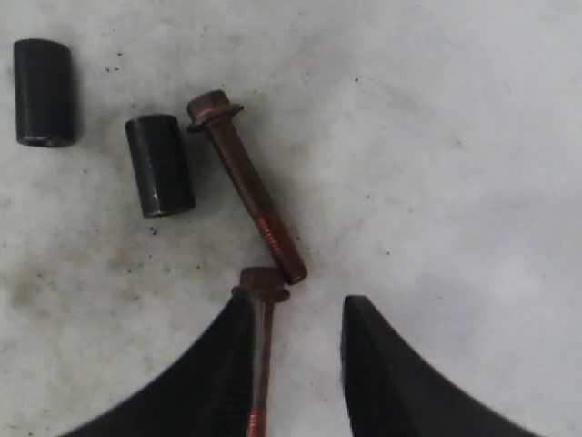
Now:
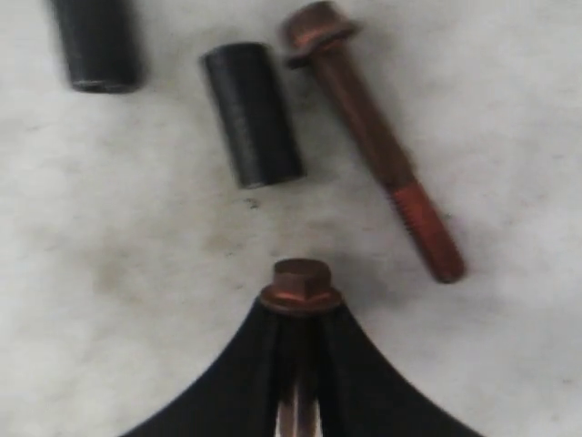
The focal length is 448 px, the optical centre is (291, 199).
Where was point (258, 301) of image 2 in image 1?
on the gripper
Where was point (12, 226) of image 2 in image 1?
out of view
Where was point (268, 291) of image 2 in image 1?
on the gripper
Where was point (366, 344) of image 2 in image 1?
on the gripper
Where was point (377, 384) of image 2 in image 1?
on the gripper
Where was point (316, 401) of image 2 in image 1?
moved
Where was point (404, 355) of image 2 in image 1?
hidden
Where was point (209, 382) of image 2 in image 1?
on the gripper
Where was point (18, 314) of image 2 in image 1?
out of view
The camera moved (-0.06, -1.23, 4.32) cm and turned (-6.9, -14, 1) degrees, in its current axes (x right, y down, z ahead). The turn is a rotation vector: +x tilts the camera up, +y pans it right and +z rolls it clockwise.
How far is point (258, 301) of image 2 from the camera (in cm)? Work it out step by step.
In image 1: it moves with the camera, so can't triangulate
Depth by eye ≈ 10.8 cm
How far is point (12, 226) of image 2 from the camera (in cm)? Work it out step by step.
In image 1: out of view, so can't triangulate
Depth by eye ≈ 15.7 cm
